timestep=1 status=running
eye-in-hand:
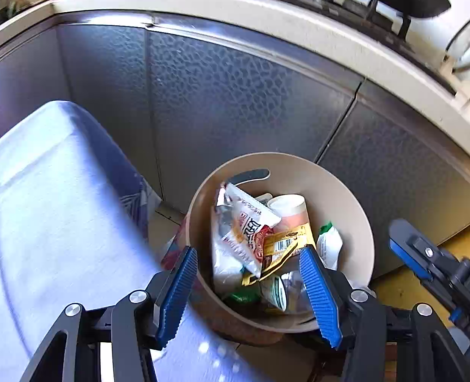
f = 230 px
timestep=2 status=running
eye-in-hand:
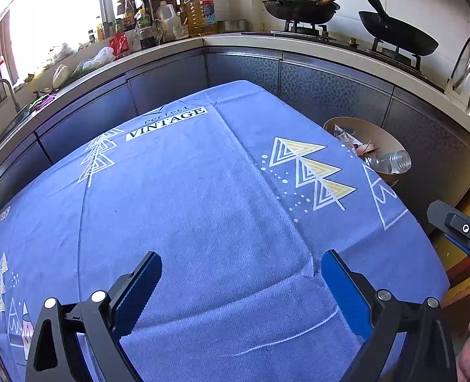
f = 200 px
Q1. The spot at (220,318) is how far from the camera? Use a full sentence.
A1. From the lens, the spot at (220,318) is about 15.1 cm away.

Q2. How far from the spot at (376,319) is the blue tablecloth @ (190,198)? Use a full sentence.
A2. Between the blue tablecloth @ (190,198) and the spot at (376,319), the distance is 21.9 cm.

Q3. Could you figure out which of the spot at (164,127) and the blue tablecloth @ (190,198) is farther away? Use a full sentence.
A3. Of the spot at (164,127) and the blue tablecloth @ (190,198), the more remote from the camera is the spot at (164,127).

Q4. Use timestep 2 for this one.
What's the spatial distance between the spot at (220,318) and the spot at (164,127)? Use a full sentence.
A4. Measured point to point, the spot at (220,318) and the spot at (164,127) are 33.3 cm apart.

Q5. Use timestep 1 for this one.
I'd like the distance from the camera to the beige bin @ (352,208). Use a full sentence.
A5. In camera coordinates, the beige bin @ (352,208) has a depth of 27.4 cm.

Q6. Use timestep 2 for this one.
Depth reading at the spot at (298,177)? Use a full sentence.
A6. The distance between the lens and the spot at (298,177) is 24.4 cm.

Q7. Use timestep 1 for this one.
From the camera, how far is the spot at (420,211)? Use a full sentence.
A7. In camera coordinates, the spot at (420,211) has a depth of 34.9 cm.

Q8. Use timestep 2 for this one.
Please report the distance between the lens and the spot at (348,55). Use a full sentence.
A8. Relative to the camera, the spot at (348,55) sits at a depth of 38.3 cm.

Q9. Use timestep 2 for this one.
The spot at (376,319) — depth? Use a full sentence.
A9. The distance between the lens and the spot at (376,319) is 4.9 cm.

